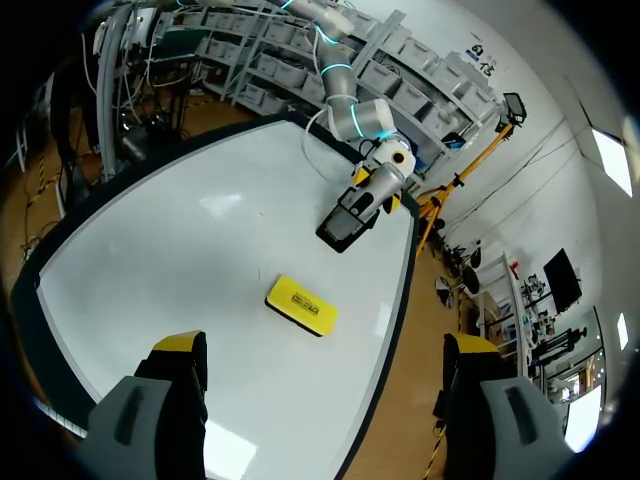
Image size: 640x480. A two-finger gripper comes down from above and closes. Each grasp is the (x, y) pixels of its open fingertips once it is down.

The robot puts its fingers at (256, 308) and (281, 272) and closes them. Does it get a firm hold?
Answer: No

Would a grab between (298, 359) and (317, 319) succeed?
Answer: No

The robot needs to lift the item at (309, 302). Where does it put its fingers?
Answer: [[291, 335], [311, 289]]

